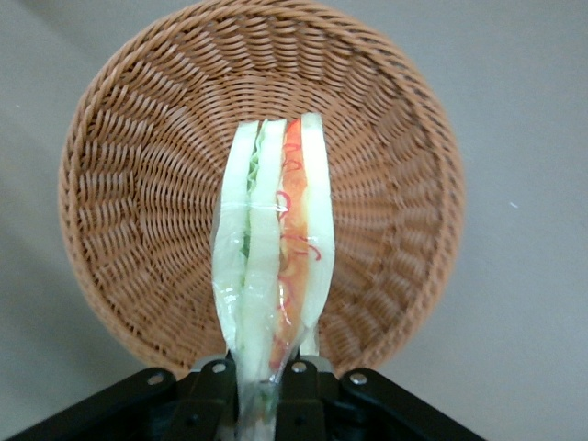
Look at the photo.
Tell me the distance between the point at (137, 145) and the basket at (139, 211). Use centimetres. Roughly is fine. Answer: 6 centimetres
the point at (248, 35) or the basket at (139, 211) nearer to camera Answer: the point at (248, 35)
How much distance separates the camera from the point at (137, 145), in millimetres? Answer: 290 millimetres
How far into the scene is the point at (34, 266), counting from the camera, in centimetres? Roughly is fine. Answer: 33 centimetres
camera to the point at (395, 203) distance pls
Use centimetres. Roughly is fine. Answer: 29 centimetres
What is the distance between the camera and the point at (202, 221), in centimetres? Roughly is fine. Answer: 30 centimetres
